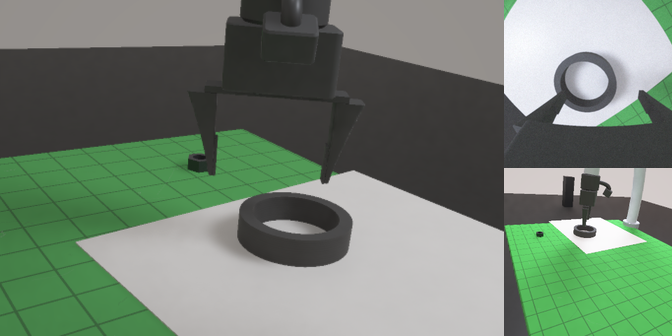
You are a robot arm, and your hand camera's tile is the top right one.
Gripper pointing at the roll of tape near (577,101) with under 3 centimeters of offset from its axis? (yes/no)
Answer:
No.
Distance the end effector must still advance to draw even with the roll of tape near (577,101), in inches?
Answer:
Around 1.8 inches forward.
